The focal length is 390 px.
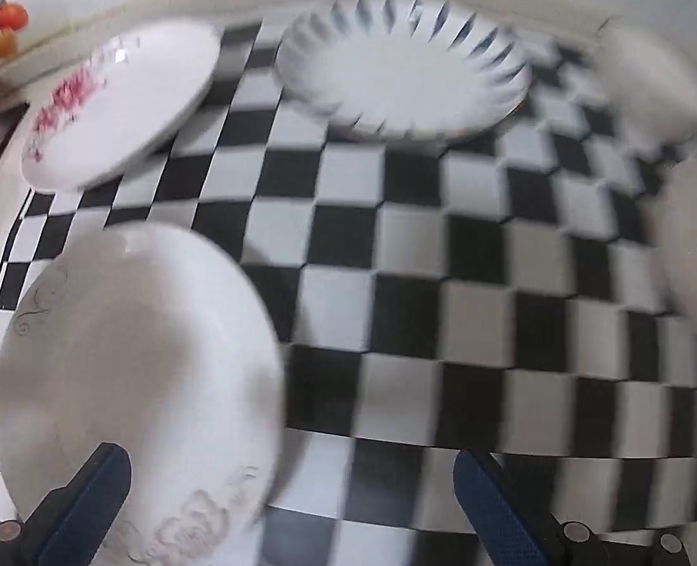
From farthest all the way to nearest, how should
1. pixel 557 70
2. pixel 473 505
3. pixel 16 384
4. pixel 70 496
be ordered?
pixel 557 70
pixel 16 384
pixel 473 505
pixel 70 496

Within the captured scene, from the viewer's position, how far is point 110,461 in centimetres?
8.0

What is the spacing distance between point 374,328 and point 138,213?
0.184 metres

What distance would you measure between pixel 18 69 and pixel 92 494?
2.014 ft

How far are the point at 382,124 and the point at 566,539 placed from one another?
0.243 meters

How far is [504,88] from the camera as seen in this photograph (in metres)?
0.250

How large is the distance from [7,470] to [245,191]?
251 millimetres

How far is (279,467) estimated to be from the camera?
0.614 ft

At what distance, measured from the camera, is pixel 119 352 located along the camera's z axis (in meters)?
0.214

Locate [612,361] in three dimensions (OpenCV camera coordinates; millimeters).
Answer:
(159, 39, 191)

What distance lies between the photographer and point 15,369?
19.4 cm

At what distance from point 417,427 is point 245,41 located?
1.135ft

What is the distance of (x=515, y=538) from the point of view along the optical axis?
0.070 m

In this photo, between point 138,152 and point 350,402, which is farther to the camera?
point 138,152

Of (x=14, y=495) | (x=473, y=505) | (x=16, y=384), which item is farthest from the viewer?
(x=16, y=384)

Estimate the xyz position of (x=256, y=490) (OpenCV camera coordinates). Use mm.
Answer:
(-41, 96, 161)

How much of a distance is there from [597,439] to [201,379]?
0.753 feet

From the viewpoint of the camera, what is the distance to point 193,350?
0.210 meters

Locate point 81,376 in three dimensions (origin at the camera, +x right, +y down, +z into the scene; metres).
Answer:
(-0.175, 0.058, 0.210)

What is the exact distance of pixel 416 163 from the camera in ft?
0.789

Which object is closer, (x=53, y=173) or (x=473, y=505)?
(x=473, y=505)

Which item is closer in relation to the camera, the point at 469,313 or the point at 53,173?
the point at 469,313

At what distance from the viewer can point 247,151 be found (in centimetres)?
25.6
